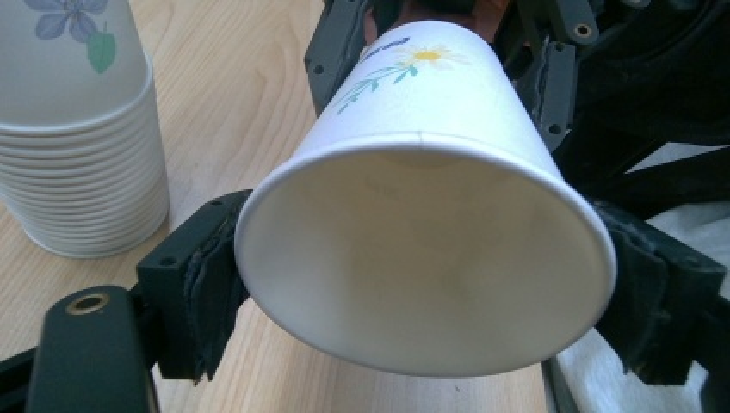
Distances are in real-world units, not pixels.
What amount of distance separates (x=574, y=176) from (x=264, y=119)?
33.1cm

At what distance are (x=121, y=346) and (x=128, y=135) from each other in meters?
0.13

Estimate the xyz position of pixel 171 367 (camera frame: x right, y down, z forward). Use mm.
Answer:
(-37, 31, 71)

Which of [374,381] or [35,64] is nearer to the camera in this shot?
[35,64]

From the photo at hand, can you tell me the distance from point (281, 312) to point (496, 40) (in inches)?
5.87

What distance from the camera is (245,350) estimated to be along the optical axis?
197mm

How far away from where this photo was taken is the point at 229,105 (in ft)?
0.96

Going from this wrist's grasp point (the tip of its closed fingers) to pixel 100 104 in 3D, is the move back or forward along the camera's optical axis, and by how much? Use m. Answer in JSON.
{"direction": "forward", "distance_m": 0.023}

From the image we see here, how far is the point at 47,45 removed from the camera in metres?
0.11

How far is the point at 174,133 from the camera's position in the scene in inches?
10.33

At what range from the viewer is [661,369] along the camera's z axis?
0.230ft

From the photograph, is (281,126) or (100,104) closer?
(100,104)

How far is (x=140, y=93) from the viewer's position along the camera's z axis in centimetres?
15.2

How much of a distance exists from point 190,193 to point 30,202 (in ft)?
0.28

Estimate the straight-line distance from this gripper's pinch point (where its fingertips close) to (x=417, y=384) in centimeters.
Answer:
14.1

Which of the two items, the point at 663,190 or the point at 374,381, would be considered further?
the point at 663,190

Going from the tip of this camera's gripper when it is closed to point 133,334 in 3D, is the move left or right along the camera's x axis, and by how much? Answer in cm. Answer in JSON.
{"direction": "left", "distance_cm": 4.5}

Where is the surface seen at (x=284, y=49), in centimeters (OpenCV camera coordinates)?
(-7.7, -15.2, 35.8)

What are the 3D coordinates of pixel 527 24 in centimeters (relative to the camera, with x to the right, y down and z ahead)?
(5.9, -6.6, 13.5)

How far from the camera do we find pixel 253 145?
0.28m

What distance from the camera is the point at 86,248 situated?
19.1 cm

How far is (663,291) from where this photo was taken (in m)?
0.07

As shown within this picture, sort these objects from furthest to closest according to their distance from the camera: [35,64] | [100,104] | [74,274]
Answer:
[74,274], [100,104], [35,64]

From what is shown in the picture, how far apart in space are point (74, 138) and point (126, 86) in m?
0.03

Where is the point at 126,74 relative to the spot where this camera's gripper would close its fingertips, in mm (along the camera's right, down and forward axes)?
(-100, -58, 27)

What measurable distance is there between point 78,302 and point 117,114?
10.7 cm

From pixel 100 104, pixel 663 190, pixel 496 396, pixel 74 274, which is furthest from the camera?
pixel 663 190
